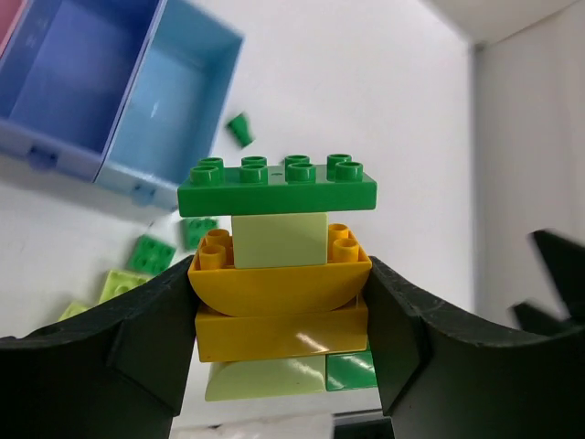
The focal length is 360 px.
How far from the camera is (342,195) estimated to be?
11.5 cm

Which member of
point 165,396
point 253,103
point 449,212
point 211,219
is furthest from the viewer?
point 449,212

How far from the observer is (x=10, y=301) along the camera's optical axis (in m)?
0.269

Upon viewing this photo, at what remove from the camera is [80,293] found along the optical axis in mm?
296

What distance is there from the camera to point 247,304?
125mm

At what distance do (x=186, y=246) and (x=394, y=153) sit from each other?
0.363m

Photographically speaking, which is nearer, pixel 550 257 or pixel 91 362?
pixel 91 362

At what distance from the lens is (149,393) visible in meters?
0.094

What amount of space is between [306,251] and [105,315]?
0.062 meters

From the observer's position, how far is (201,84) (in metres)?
0.377

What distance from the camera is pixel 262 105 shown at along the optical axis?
425 millimetres

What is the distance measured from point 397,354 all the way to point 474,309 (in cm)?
64.4

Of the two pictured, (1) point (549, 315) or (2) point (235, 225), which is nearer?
(2) point (235, 225)

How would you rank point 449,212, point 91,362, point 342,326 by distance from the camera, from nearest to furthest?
point 91,362 → point 342,326 → point 449,212

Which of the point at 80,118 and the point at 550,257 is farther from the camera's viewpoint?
the point at 80,118

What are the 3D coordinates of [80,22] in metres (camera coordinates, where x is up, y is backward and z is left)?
(0.181, -0.317, 0.192)

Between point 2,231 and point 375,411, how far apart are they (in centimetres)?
45.5

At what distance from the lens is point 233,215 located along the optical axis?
0.375ft

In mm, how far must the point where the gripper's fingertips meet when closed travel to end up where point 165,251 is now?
205

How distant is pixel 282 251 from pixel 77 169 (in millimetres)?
234

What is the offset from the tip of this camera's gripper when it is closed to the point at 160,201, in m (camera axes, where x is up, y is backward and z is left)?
(0.037, -0.170, 0.115)

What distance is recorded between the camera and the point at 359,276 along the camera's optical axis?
0.126m

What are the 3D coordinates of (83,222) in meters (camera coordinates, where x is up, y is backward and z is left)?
(0.002, -0.303, 0.181)

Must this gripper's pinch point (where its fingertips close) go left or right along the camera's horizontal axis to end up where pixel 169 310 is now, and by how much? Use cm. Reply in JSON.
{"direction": "left", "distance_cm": 3.2}

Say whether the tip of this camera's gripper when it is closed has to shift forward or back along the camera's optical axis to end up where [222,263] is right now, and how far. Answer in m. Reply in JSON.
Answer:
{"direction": "back", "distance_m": 0.024}

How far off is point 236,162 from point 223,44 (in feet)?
0.385

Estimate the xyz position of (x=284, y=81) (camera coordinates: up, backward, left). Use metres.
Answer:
(0.179, -0.449, 0.013)
